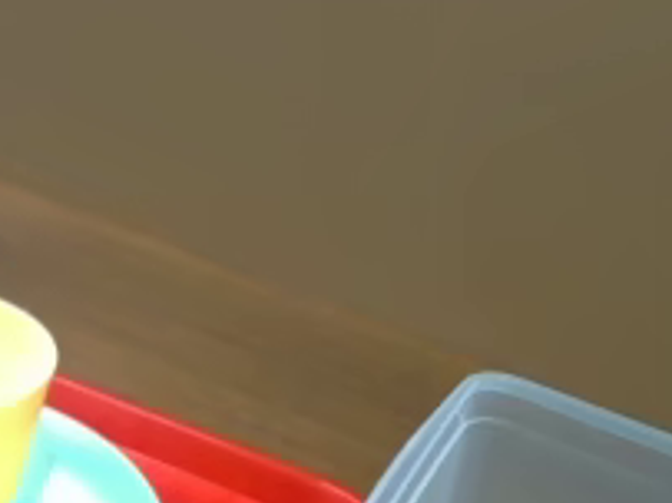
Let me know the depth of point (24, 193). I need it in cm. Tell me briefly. About 69.7cm from the camera.
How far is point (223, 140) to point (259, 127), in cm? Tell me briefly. Somewhere around 2.5cm.
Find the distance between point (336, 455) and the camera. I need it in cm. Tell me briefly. Point (336, 455) sits about 49.6cm away.
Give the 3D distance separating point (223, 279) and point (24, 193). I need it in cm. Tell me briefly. That's roughly 14.1cm.
